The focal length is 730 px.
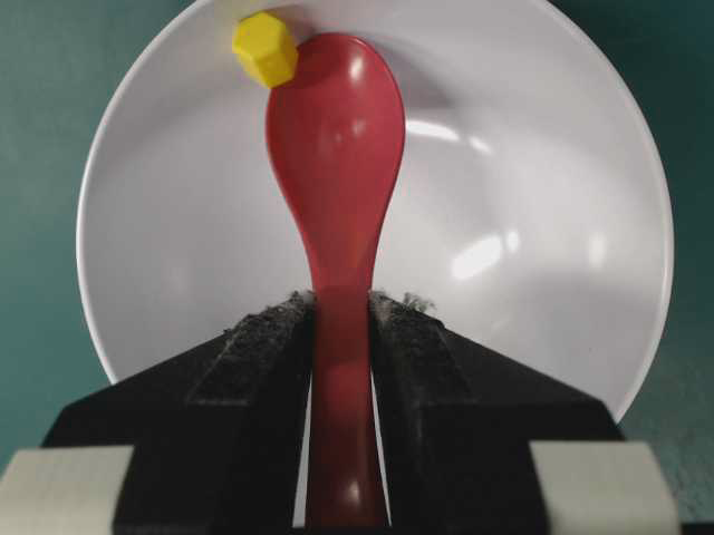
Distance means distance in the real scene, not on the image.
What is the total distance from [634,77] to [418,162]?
0.072 m

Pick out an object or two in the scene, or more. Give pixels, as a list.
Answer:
- block (266,48)
- bowl (169,280)

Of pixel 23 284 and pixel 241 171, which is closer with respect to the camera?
pixel 241 171

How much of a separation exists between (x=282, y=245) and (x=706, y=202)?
135mm

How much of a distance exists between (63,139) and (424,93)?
0.427ft

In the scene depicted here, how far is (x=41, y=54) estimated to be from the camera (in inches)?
9.91

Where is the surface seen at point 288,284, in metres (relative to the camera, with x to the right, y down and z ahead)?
(-0.020, 0.002, 0.231)

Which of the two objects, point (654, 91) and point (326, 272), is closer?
point (326, 272)

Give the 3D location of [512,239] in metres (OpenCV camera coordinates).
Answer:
(0.050, -0.012, 0.227)

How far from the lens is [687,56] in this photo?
22.2 centimetres

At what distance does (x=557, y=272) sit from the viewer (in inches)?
8.56

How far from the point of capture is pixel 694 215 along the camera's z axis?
230 millimetres

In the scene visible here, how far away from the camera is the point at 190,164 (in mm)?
212

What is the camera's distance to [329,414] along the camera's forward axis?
15.4cm

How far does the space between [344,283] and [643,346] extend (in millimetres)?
84

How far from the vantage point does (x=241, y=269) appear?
226 mm

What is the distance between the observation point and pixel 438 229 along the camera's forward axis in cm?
23.1

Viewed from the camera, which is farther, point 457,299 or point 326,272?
point 457,299
